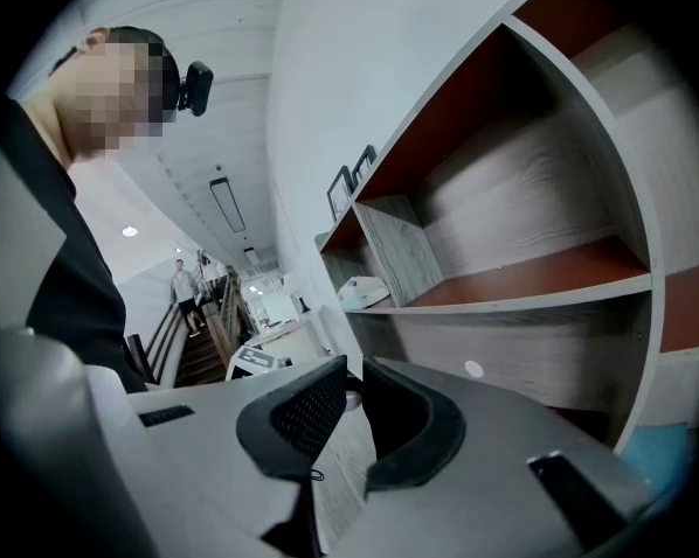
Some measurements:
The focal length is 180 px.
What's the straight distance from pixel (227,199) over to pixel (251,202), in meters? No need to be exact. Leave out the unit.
0.8
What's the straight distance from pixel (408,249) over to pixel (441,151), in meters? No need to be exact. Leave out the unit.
0.2
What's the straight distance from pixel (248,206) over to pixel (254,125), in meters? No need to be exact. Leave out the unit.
1.4
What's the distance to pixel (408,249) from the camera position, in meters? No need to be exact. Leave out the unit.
0.3
